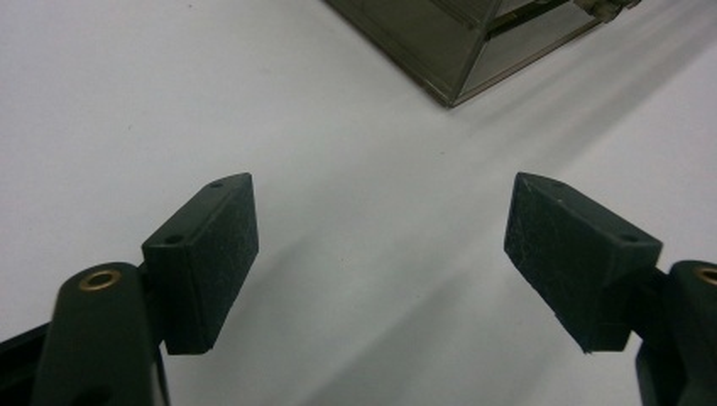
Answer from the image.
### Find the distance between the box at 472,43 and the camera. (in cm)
13 centimeters.

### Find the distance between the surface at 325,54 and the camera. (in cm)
17 centimeters.

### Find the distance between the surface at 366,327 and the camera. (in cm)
11 centimeters.

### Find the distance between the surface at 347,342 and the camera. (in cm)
10 centimeters.

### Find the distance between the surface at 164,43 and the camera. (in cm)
16 centimeters.

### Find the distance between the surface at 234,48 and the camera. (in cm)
16 centimeters.

